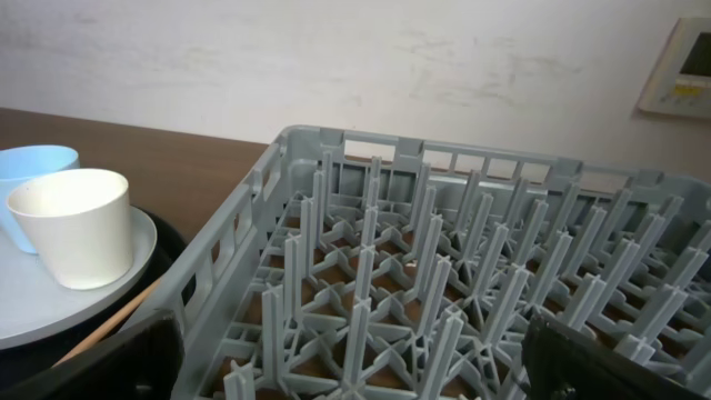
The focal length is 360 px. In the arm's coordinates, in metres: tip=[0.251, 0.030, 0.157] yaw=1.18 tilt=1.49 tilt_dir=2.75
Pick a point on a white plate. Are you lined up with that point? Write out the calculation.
White plate: at (42, 307)
Where the gripper would land if lowered vertically: below the picture
Gap right in the picture: about -0.239 m
Gap up in the picture: about 0.141 m
Picture right, in the arm's axes = (cos(yaw), sin(yaw)) = (cos(1.18), sin(1.18)) = (0.381, 0.925)
Picture up, in the arm's axes = (-sin(yaw), cos(yaw)) = (-0.925, 0.381)
Move = gap right * picture right + gap up * picture up = -0.239 * (0.381, 0.925) + 0.141 * (-0.925, 0.381) = (-0.221, -0.167) m
New position = tip + move = (0.251, 0.030) + (-0.221, -0.167) = (0.030, -0.137) m
Length of the move = sqrt((-0.221)^2 + (-0.167)^2) = 0.277 m
Lined up (within 0.02 m)? 0.277 >= 0.02, so no
